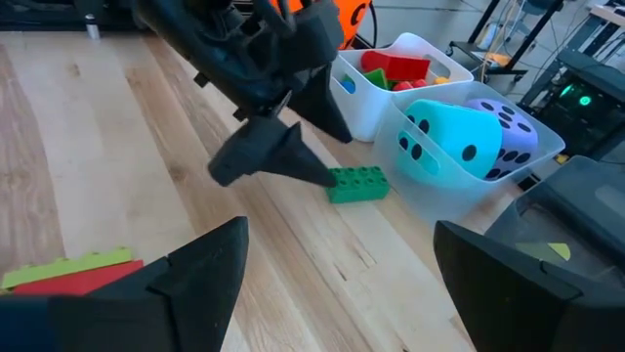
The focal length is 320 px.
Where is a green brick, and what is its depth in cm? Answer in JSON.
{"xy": [361, 181], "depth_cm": 33.4}
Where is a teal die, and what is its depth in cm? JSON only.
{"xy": [463, 128], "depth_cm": 31.5}
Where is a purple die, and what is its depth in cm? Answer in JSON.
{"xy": [520, 143], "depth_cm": 34.8}
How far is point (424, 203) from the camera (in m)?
0.34
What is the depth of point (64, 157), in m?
0.28
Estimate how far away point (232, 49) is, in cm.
23.1
